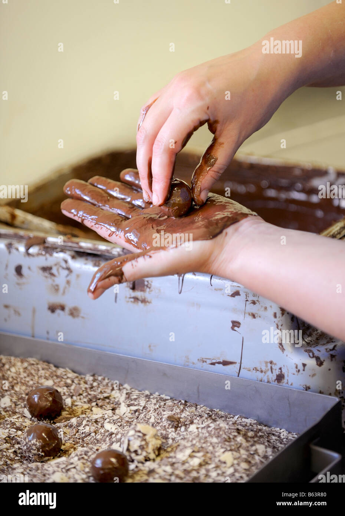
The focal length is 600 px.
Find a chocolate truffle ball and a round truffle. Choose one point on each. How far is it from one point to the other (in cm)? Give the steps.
Chocolate truffle ball: at (41, 441), depth ≈ 49.7 cm
Round truffle: at (141, 443), depth ≈ 47.1 cm
Offset in the image plane ≈ 8.4 cm
Depth offset = 49.7 − 47.1 = 2.6 cm
Total distance = √(offset in the image plane² + depth offset²) = √(8.4² + 2.6²) = 8.8 cm
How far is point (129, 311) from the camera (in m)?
0.623
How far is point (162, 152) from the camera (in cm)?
51.2
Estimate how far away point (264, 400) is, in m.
0.538
